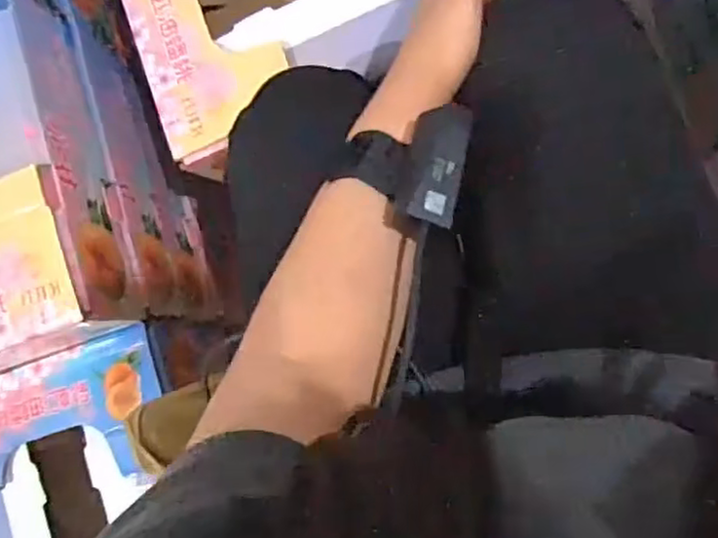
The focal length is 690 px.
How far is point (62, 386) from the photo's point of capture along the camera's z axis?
2.032 feet

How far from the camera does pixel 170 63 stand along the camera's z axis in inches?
24.16

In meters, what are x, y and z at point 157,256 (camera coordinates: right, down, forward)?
(-0.200, -0.011, 0.669)

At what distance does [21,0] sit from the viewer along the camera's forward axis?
578 mm

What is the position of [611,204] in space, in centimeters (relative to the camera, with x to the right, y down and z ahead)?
(16.0, -4.1, 44.6)

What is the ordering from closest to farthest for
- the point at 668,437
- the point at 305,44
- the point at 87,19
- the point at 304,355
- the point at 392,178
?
the point at 668,437
the point at 304,355
the point at 392,178
the point at 305,44
the point at 87,19

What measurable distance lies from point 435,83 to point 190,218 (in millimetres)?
450

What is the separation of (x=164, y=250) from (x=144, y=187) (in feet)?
0.225

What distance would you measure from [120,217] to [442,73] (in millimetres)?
332

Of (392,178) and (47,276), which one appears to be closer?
(392,178)

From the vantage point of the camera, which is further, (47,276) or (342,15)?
(342,15)

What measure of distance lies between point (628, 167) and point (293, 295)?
0.771ft

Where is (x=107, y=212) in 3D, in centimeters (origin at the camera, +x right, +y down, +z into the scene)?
(-22.4, -4.9, 59.9)

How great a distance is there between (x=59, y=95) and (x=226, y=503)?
1.544 ft

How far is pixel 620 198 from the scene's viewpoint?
446mm

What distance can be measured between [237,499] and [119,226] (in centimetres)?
41.7

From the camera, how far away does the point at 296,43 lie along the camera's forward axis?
1.961ft

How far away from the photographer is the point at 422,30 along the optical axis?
0.436m

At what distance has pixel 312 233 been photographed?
0.383m

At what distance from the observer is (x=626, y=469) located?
28.5cm

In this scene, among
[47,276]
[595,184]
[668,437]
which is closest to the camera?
[668,437]

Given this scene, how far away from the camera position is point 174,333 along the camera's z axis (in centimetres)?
64.6

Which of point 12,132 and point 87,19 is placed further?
point 87,19
